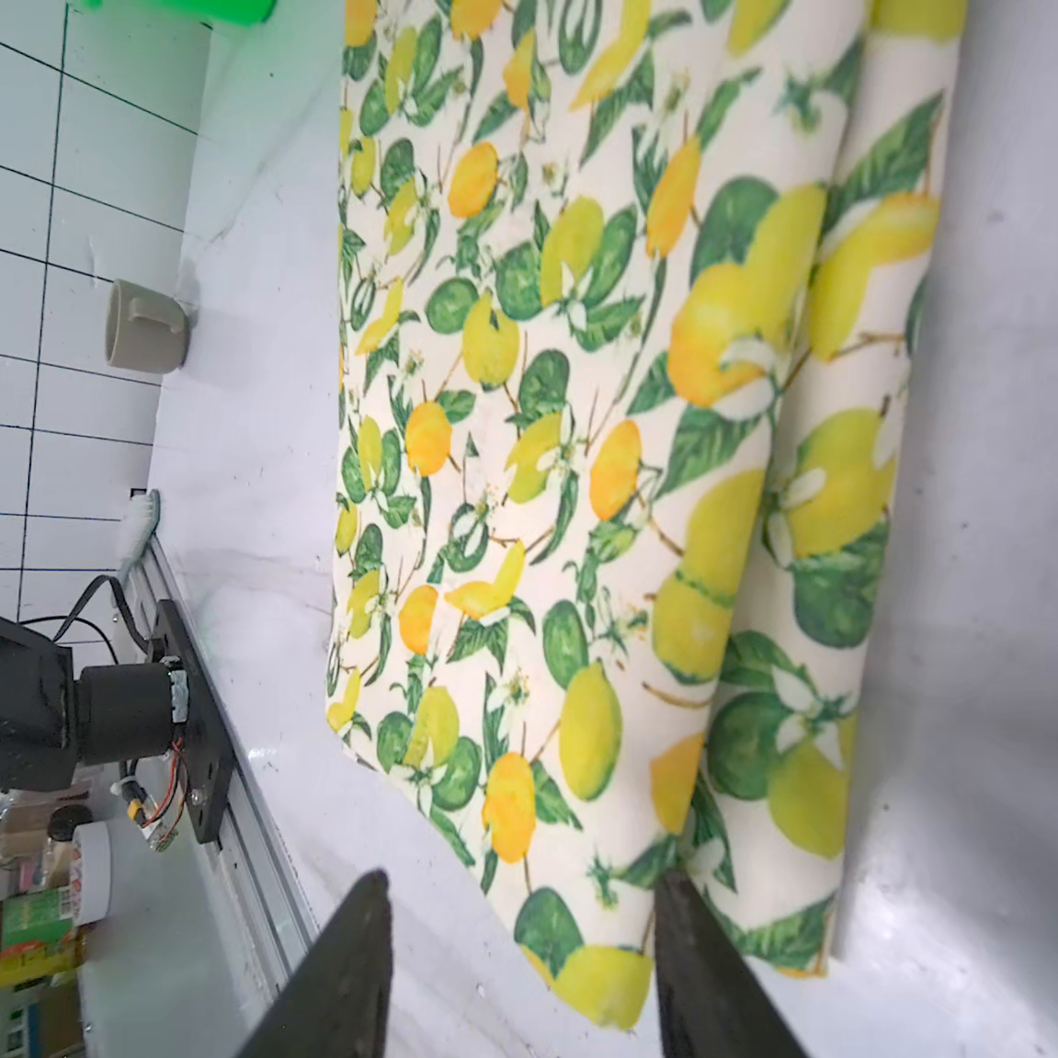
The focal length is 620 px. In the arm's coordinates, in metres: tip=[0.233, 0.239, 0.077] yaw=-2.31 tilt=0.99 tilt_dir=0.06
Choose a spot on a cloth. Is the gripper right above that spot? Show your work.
Cloth: pixel (639, 197)
Going straight down, the gripper lands at: (636, 852)
Gap right in the picture ≈ 0.004 m
Gap up in the picture ≈ 0.125 m
Picture right, in the arm's axes = (cos(yaw), sin(yaw)) = (cos(-2.31), sin(-2.31)) = (-0.674, -0.739)
Picture up, in the arm's axes = (-sin(yaw), cos(yaw)) = (0.739, -0.674)
Move = gap right × picture right + gap up × picture up = 0.004 × (-0.674, -0.739) + 0.125 × (0.739, -0.674) = (0.090, -0.087) m
Goal = tip + move = (0.233, 0.239) + (0.090, -0.087) = (0.323, 0.152) m
Distance to move = √(0.090² + (-0.087)²) = 0.125 m
Lined up (within 0.02 m)? 0.125 ≥ 0.02, so no
